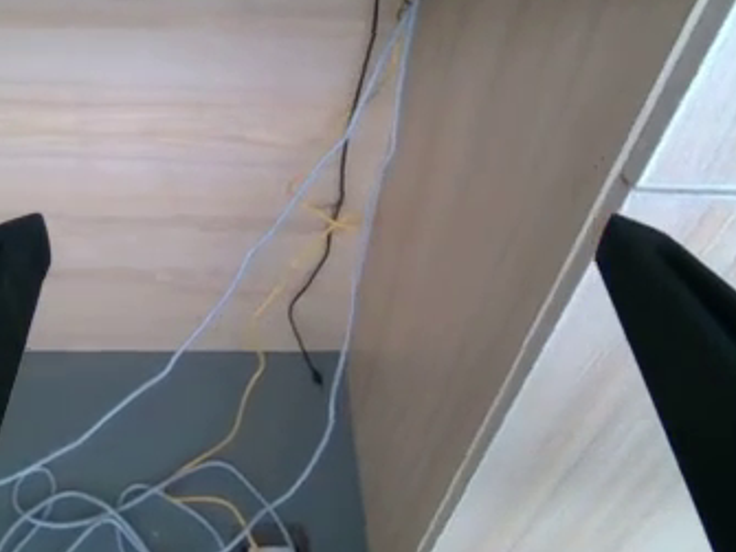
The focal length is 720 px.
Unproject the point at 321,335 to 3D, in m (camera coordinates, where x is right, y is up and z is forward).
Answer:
(-0.084, -0.107, 1.299)

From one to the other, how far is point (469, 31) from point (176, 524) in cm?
83.3

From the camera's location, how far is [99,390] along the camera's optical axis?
4.018ft

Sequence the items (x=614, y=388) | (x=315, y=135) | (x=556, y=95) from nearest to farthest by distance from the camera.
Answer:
1. (x=556, y=95)
2. (x=614, y=388)
3. (x=315, y=135)

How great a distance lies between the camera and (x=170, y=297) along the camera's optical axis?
1203 millimetres

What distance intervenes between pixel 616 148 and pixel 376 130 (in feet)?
1.92

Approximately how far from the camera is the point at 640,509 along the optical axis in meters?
0.77

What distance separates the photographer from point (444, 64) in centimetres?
77.8

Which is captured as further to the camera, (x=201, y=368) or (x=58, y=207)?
(x=201, y=368)

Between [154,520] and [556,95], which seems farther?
[154,520]

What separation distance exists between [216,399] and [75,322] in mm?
277

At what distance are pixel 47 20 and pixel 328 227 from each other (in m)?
0.49

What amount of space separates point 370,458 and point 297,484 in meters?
0.14

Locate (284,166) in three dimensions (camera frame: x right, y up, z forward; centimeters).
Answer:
(-12.0, 15.5, 103.5)

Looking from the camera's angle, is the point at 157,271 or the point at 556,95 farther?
the point at 157,271

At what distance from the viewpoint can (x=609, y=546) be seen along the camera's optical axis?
0.84 metres

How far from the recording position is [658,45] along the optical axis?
398mm

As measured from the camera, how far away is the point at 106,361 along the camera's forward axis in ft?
4.13

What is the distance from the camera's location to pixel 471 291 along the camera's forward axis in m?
0.68

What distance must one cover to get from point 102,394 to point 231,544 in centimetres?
34.2

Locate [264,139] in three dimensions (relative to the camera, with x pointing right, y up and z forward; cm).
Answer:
(-14.3, 18.6, 99.8)

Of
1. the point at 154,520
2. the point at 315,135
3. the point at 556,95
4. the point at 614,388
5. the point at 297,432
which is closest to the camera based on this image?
the point at 556,95

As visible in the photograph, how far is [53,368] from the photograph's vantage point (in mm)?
1235
